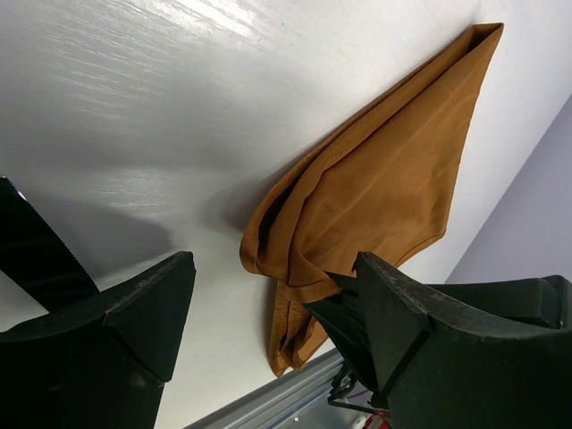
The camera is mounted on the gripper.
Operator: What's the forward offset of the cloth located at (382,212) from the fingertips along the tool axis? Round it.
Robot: About 9 centimetres
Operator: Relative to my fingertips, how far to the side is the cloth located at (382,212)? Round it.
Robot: Right by 8 centimetres
